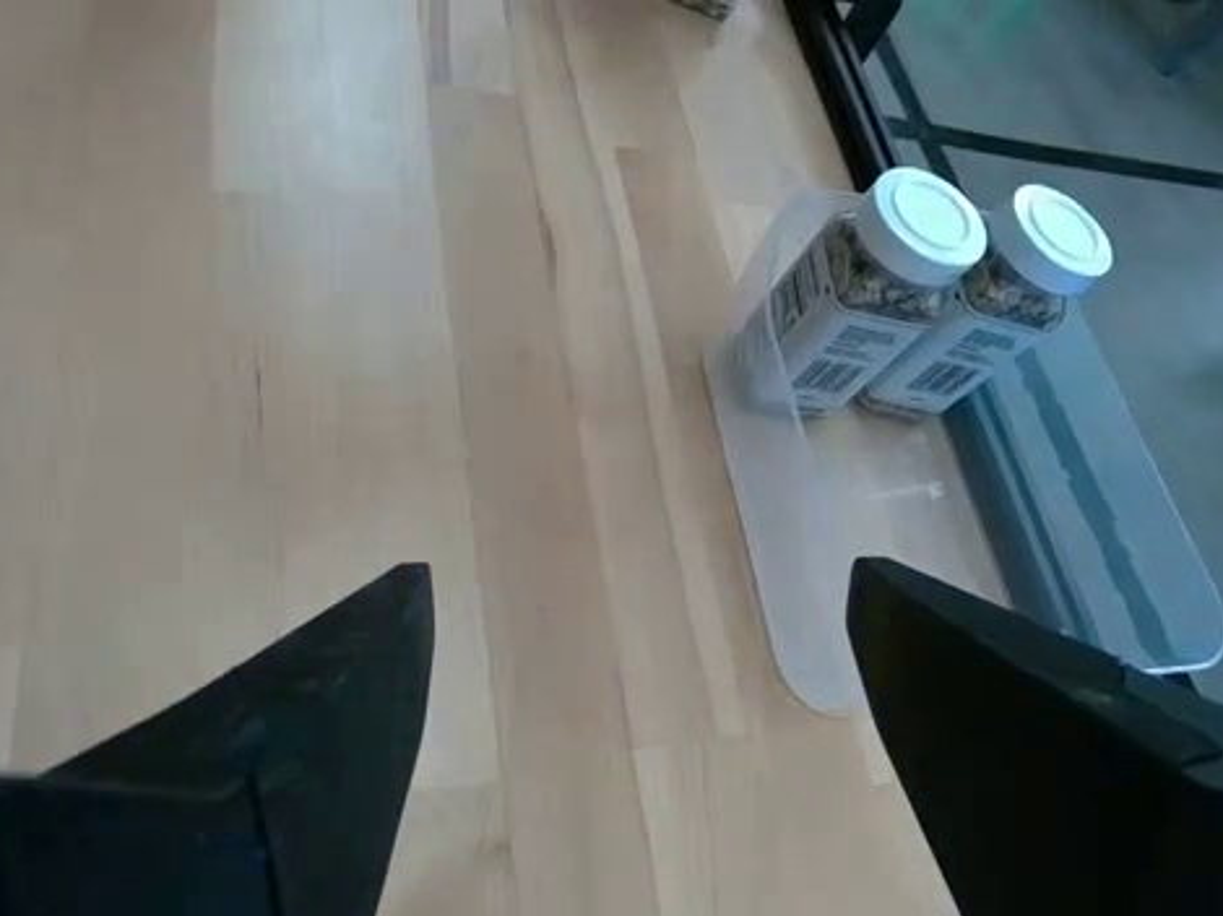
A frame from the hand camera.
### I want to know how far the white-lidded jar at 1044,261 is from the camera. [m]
It's 0.307m away.

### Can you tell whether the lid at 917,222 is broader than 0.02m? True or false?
True

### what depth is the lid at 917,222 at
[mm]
About 286mm.

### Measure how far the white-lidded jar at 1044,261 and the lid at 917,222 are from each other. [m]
I get 0.060m.

